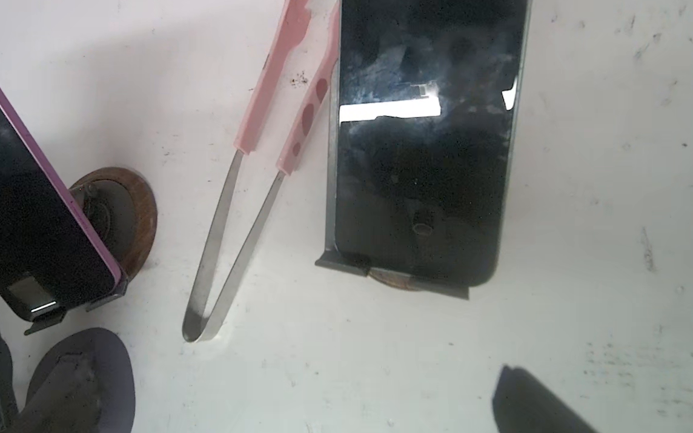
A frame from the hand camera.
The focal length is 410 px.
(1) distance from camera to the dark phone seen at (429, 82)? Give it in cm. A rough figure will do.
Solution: Somewhere near 16 cm.
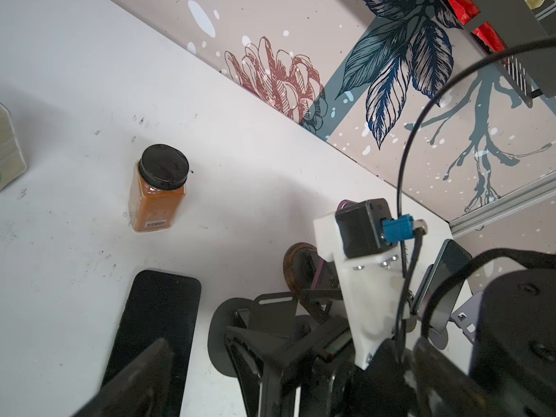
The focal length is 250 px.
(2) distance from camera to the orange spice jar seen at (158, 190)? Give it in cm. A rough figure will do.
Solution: Somewhere near 25 cm.
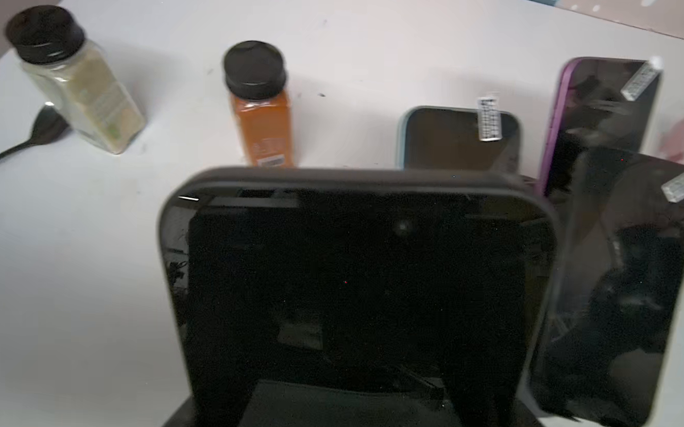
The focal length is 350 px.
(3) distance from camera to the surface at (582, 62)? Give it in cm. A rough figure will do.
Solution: Somewhere near 22 cm.
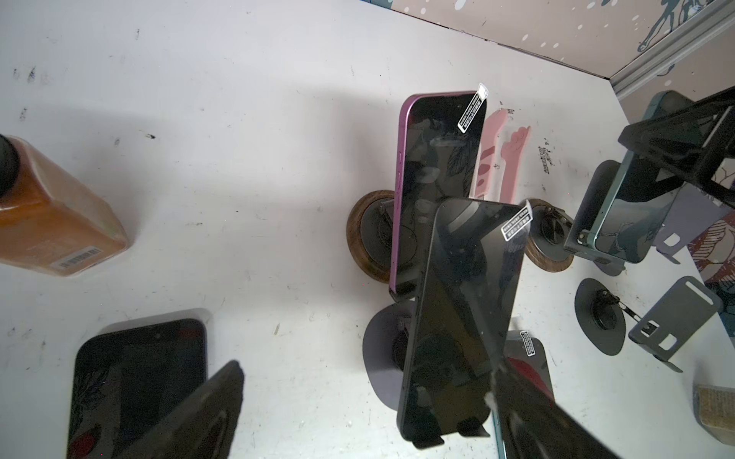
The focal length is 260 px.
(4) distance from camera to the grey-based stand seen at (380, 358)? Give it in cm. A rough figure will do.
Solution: Somewhere near 23 cm.
